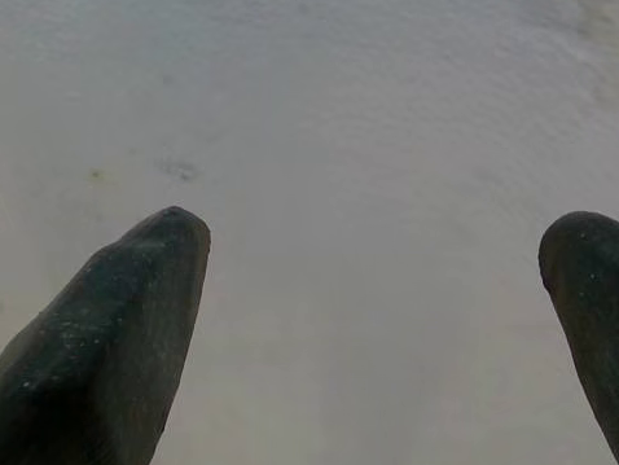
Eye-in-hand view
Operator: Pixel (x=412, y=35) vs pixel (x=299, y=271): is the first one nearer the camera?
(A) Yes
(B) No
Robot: (A) Yes
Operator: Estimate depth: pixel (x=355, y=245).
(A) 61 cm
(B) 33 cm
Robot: (B) 33 cm
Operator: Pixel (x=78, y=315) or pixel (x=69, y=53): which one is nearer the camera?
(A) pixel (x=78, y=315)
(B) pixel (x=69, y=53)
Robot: (A) pixel (x=78, y=315)
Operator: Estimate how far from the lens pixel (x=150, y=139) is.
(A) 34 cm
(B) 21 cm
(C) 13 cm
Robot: (A) 34 cm
